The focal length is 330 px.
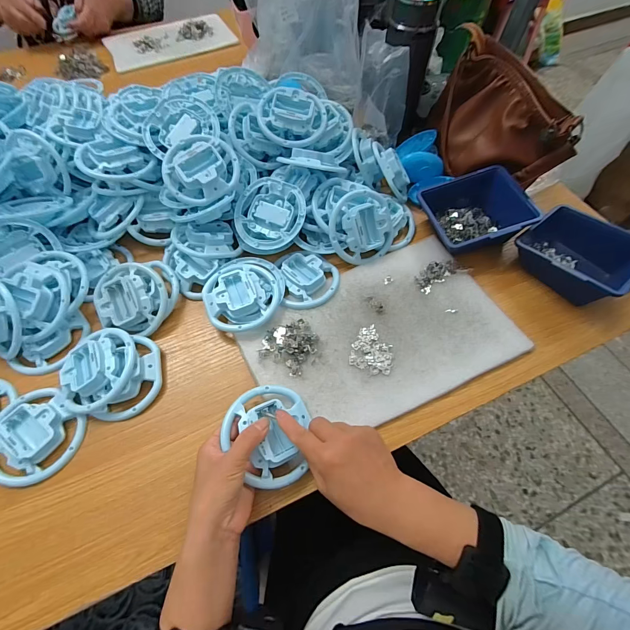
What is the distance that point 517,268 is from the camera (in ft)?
1.59

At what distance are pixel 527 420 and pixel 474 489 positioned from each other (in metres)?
0.28

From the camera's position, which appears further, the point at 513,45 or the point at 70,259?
the point at 513,45

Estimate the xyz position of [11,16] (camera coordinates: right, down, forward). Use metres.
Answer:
(-0.669, -0.659, 0.724)

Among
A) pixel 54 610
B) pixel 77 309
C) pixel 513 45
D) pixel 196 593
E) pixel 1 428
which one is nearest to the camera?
pixel 196 593

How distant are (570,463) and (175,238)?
1.21m

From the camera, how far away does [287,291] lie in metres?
0.46

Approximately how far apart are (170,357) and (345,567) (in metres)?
0.35

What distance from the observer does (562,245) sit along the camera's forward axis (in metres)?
0.49

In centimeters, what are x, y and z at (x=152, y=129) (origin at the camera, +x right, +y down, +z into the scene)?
(-23.2, -26.4, 46.7)

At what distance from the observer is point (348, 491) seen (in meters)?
0.28

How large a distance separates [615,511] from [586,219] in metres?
0.92

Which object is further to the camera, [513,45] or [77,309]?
[513,45]

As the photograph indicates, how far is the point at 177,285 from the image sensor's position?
1.491 ft

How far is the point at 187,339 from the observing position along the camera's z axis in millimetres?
437

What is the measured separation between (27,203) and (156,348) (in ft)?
1.04

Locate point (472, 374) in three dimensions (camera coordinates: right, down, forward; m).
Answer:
(0.194, 0.074, 0.403)

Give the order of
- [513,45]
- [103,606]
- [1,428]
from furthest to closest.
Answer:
[103,606] > [513,45] > [1,428]

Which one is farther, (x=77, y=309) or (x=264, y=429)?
(x=77, y=309)

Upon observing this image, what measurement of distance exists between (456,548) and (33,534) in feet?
1.34

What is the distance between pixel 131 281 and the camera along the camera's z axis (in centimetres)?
42.4

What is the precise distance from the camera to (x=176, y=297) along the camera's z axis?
1.473ft

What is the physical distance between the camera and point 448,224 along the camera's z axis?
1.707 feet
